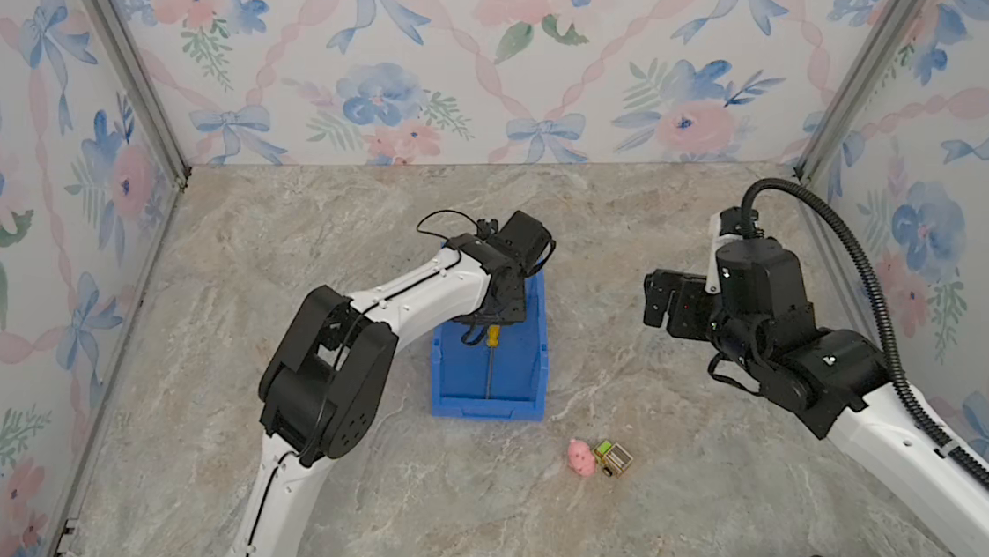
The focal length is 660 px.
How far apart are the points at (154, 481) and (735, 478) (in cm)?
77.1
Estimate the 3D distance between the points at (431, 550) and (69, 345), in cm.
57.6
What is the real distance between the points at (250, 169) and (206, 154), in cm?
9.1
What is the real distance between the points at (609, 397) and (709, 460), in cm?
15.2
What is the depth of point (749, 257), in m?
0.58
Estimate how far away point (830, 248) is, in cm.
116.7
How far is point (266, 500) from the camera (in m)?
0.60
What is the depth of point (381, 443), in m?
0.90
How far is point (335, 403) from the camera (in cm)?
55.3
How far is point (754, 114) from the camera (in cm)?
116.2
